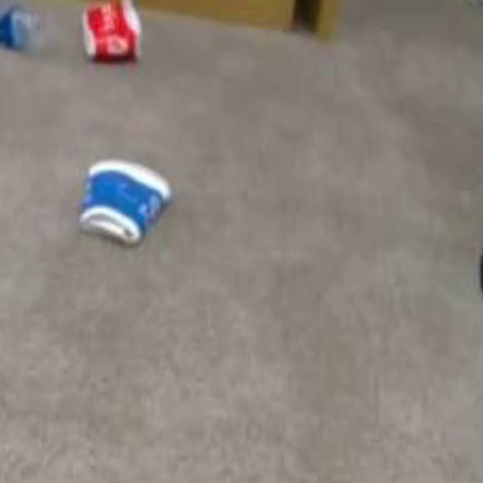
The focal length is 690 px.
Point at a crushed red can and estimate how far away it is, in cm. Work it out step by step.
Location: (113, 22)
Opposite edges: (83, 29), (141, 29)
Size in pixels = 141 - 83 = 58 px
Actual size ≈ 11.0 cm
Distance = focal length × actual size / size in pixels = 690 × 11.0 / 58 = 130.9 cm
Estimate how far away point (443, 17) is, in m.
1.798
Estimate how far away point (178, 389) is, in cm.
73.1
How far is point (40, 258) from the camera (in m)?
0.852
